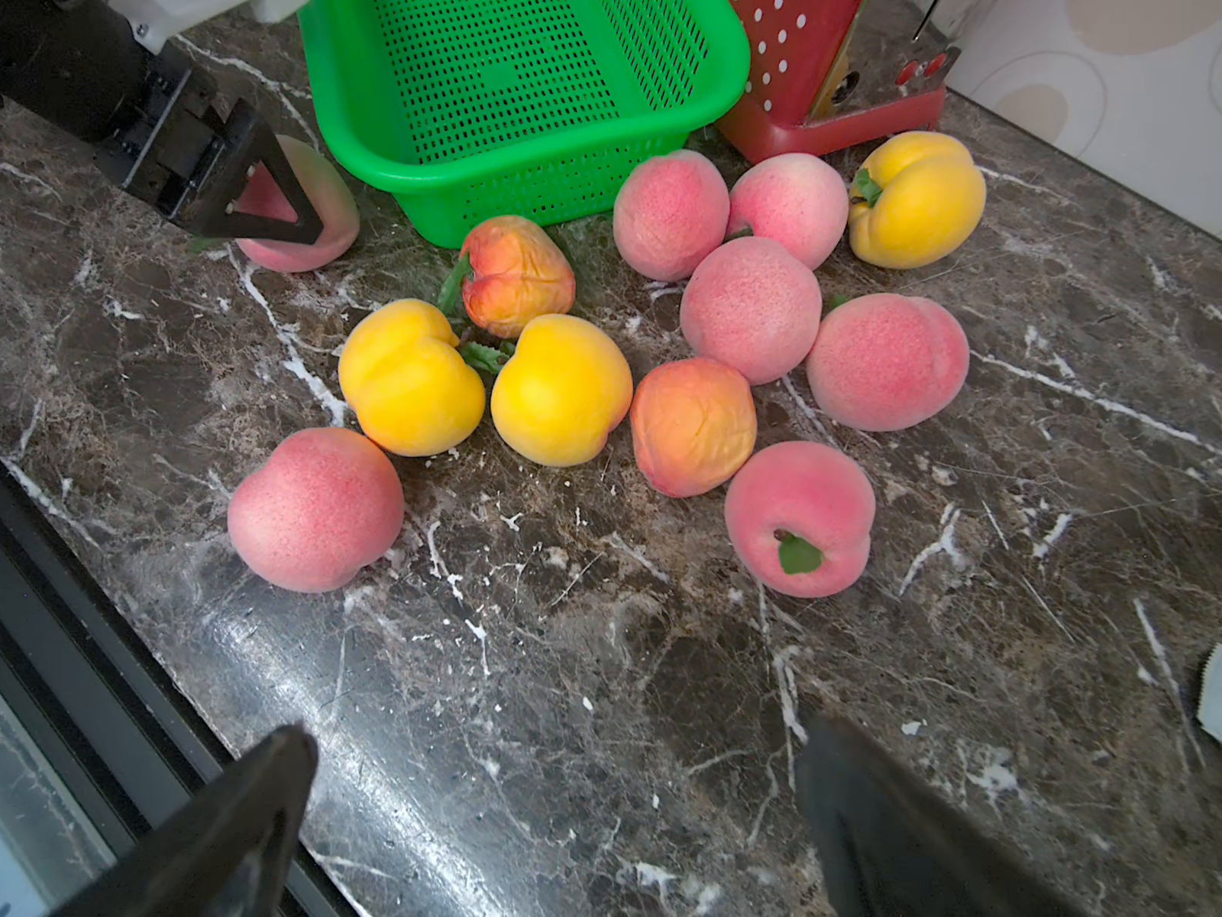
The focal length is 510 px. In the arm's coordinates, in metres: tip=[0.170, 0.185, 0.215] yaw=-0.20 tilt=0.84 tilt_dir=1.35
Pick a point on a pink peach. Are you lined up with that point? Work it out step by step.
Pink peach: pixel (888, 358)
Going straight down, the gripper lands at: (553, 697)
Gap right in the image ≈ 0.181 m
Gap up in the image ≈ 0.164 m
Image right, in the arm's axes = (cos(yaw), sin(yaw)) = (cos(-0.20), sin(-0.20)) = (0.980, -0.199)
Image up, in the arm's axes = (-sin(yaw), cos(yaw)) = (0.199, 0.980)
Move = gap right × image right + gap up × image up = 0.181 × (0.980, -0.199) + 0.164 × (0.199, 0.980) = (0.210, 0.125) m
New position = tip + move = (0.170, 0.185) + (0.210, 0.125) = (0.380, 0.310) m
Distance to move = √(0.210² + 0.125²) = 0.244 m
Lined up (within 0.02 m)? 0.244 ≥ 0.02, so no
